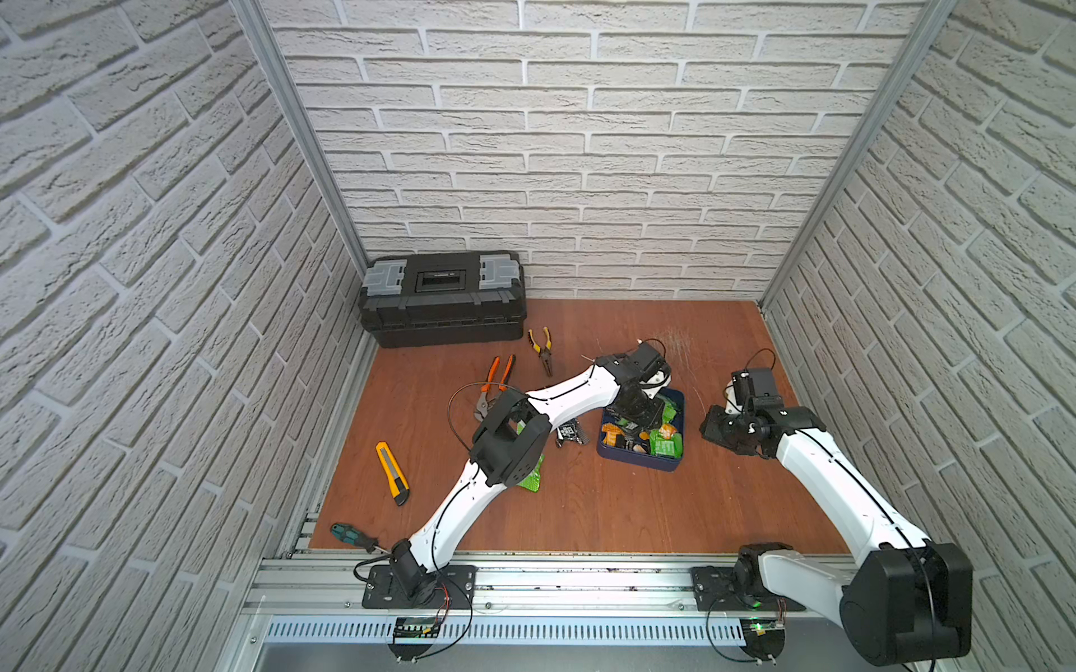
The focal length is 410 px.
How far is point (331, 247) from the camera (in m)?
1.012
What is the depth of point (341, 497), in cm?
86.7
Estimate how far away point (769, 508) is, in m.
0.857
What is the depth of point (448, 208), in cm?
103.3
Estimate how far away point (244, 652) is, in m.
0.695
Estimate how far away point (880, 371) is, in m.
0.834
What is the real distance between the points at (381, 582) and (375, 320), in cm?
57.1
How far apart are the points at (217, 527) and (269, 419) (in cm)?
19.5
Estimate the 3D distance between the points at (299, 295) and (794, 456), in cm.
96.9
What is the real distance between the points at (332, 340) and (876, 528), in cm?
108.8
